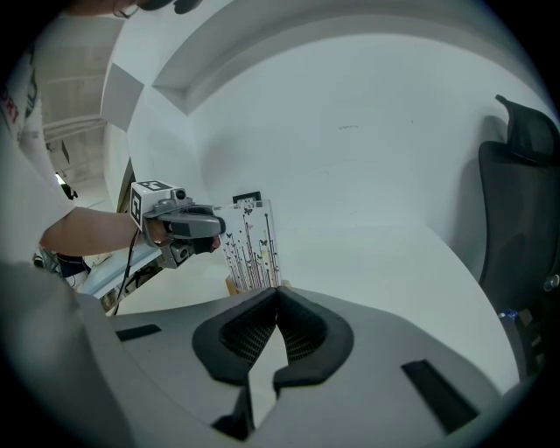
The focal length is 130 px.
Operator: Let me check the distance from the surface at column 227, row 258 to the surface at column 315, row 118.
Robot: 38.1 centimeters.
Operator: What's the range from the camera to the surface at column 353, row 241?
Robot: 30.8 centimeters.
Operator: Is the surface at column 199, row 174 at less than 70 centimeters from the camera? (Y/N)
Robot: Y.
